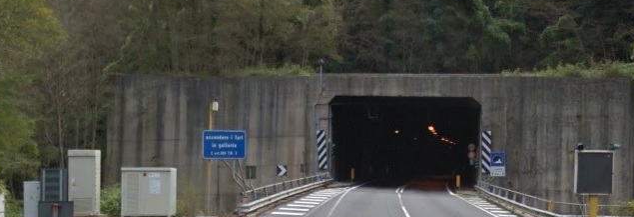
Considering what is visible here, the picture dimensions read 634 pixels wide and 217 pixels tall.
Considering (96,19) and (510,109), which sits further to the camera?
(96,19)

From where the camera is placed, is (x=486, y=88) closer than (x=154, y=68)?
Yes

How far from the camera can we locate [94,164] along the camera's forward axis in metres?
28.9

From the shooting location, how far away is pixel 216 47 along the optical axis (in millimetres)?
61373

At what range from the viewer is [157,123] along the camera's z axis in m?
55.4

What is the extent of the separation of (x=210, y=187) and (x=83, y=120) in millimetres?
16905

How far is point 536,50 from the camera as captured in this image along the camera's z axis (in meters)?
77.3

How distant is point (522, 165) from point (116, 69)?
85.2ft

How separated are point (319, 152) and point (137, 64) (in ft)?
48.8

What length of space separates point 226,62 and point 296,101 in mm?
6776

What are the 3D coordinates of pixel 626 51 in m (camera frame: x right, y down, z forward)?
(21.95, -4.03, 73.72)

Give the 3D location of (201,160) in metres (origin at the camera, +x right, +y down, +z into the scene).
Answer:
(-5.90, 2.65, 54.56)

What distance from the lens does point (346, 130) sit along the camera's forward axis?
70119 mm

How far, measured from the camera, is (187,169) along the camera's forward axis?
5468 cm

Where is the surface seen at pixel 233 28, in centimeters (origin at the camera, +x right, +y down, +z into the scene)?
(-487, -465, 6186)

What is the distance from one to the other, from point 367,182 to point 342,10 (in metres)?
16.8

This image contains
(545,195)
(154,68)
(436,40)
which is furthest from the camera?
(436,40)

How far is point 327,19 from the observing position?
69015 mm

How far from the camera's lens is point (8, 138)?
41.9m

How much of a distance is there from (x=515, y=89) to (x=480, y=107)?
201cm

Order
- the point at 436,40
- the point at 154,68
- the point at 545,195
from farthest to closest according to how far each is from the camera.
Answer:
the point at 436,40 → the point at 154,68 → the point at 545,195

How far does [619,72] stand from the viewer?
54424mm

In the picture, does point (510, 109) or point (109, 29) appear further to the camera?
point (109, 29)
